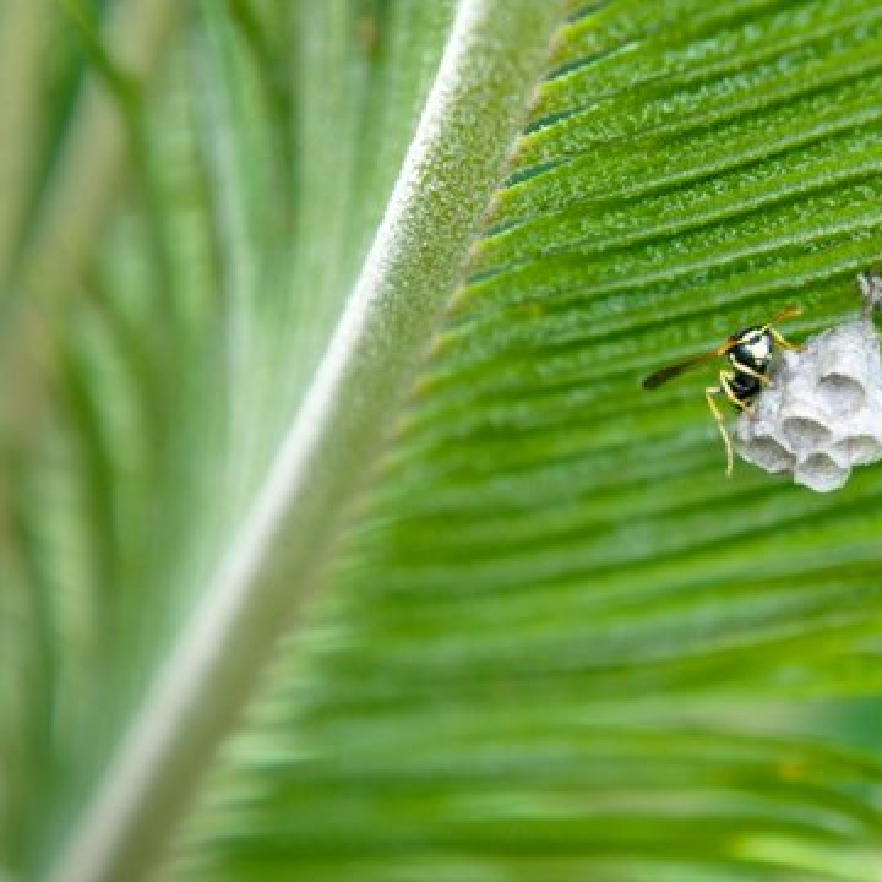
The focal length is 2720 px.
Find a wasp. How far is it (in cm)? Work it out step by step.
Pixel: (738, 368)
Endpoints: (704, 398), (799, 312)
Apparent size = sqrt((799 - 704)^2 + (398 - 312)^2) = 128 px
True size: about 1.3 cm
Depth = focal length * true size / apparent size = 2720 * 1.3 / 128 = 27.6 cm
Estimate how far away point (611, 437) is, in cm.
30.9
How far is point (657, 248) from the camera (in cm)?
27.5
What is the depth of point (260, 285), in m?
0.340
